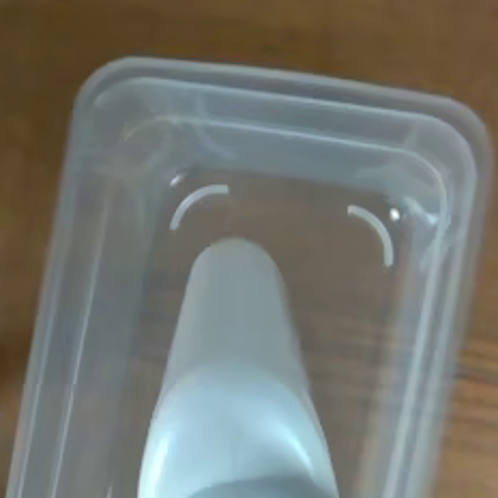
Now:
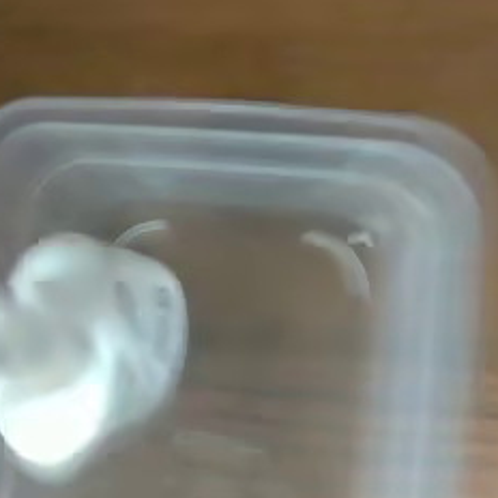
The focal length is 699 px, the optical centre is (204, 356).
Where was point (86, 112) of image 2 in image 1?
[181, 72]
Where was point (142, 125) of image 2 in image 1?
[225, 86]
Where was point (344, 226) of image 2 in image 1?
[380, 201]
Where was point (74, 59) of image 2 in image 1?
[166, 38]
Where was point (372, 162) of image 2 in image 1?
[410, 132]
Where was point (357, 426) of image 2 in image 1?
[380, 381]
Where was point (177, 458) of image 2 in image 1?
hidden
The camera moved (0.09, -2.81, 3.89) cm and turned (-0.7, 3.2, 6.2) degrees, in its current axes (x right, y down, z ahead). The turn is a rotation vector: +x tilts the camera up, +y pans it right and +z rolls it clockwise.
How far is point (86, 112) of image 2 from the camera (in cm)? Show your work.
Same point in image 1: (181, 72)
Lens distortion: small
Corrected for the turn = (181, 72) rotated by (0.7, -3.2, -6.2) degrees = (110, 67)
Disparity in y = 67 - 112 = -45 px
Pixels from centre = 67 - 356 = -289 px
Depth = (focal length · move down - pixels from centre · move ahead) / disparity = (699 · (-2.81) - (-289) · 3.89) / (-45) = (-1964.19 - (-1124.21)) / (-45) = -839.98 / (-45) = 18.7 cm
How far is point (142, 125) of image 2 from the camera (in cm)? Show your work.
Same point in image 1: (225, 86)
Lens distortion: small
Corrected for the turn = (225, 86) rotated by (0.7, -3.2, -6.2) degrees = (156, 77)
Disparity in y = 77 - 125 = -48 px
Pixels from centre = 77 - 356 = -279 px
Depth = (focal length · move down - pixels from centre · move ahead) / disparity = (699 · (-2.81) - (-279) · 3.89) / (-48) = (-1964.19 - (-1085.31)) / (-48) = -878.88 / (-48) = 18.3 cm
